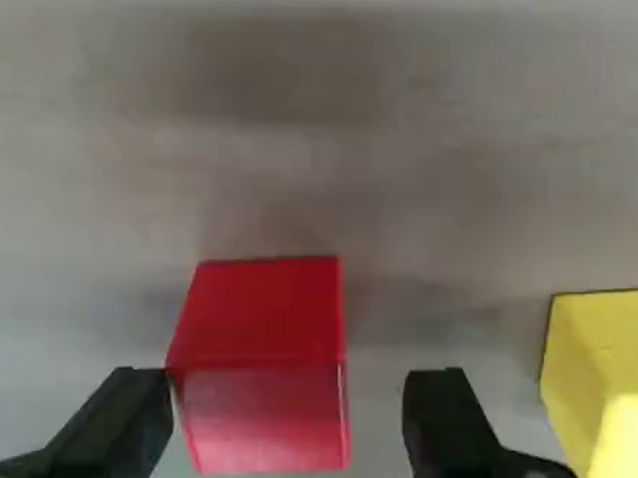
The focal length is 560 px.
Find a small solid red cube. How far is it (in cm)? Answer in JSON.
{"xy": [257, 352], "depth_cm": 14.8}
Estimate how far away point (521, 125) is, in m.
0.169
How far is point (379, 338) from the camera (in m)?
0.209
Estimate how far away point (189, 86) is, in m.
0.163
